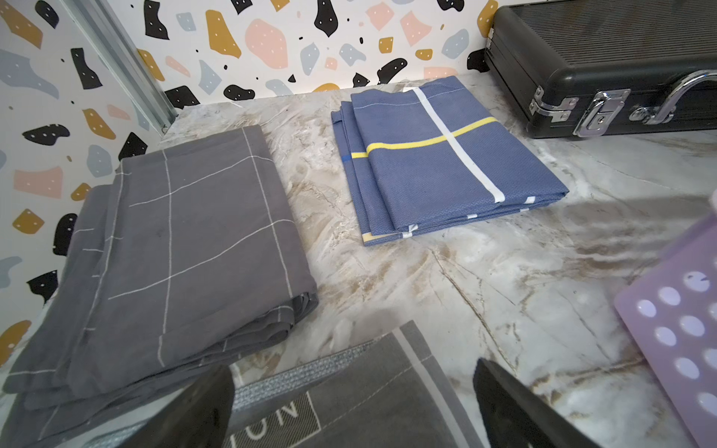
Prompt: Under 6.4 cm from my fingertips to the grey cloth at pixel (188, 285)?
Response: No.

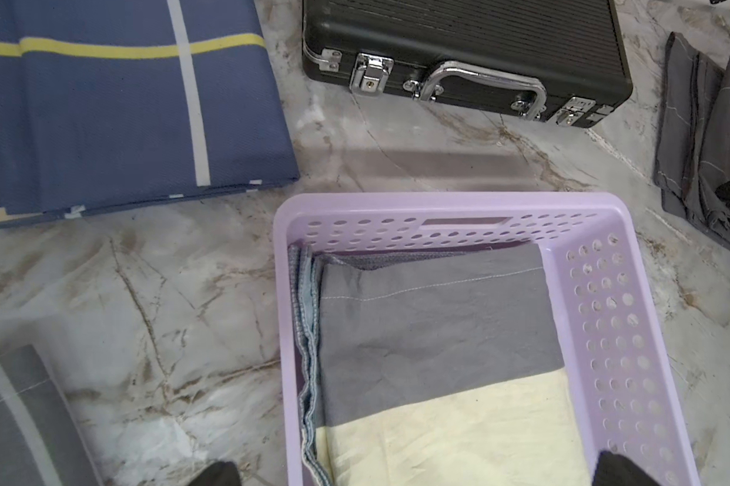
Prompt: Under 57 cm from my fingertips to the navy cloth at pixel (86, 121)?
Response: Yes.

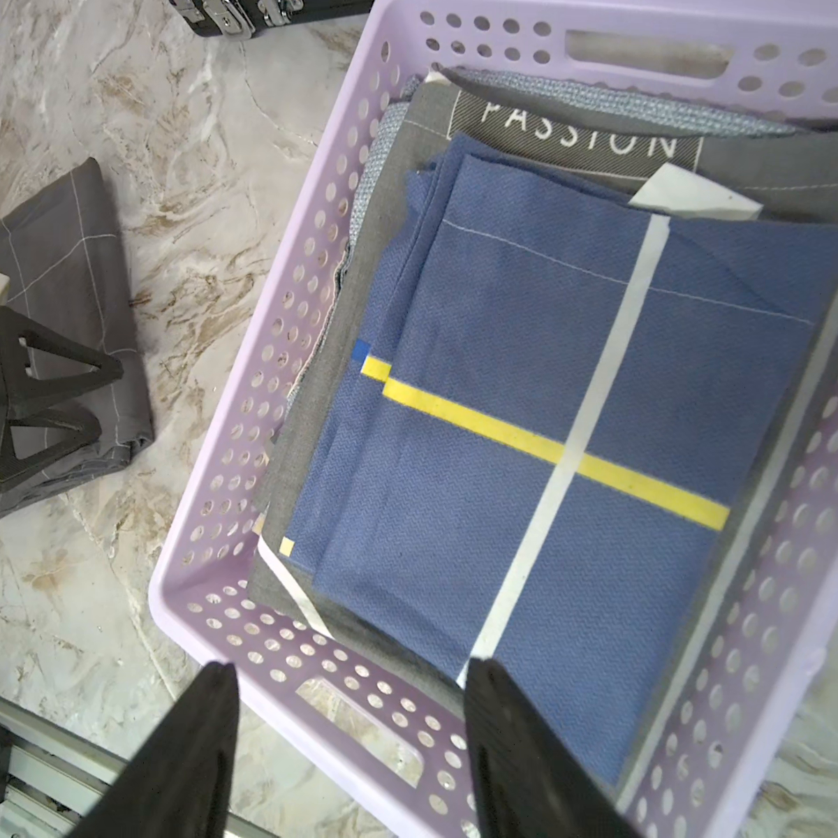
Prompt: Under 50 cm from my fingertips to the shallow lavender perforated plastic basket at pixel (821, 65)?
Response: Yes.

